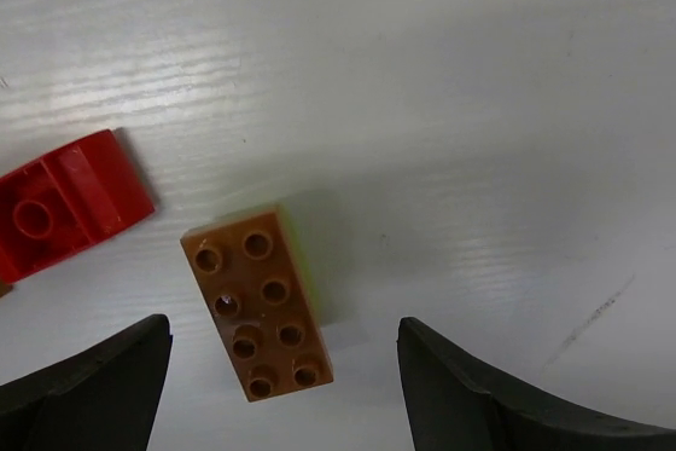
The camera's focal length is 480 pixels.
Suppose the robot spins its wrist half a turn around the camera's viewing axis. Would the red lego at (x=74, y=197) then appear right or left of the orange studded plastic brick at (x=243, y=262)?
[a] right
[b] left
Answer: a
Dragging the mouse pointer from the red lego at (x=74, y=197) to the orange studded plastic brick at (x=243, y=262) in this image, which way would it move, left or right?
[a] left
[b] right
Answer: b
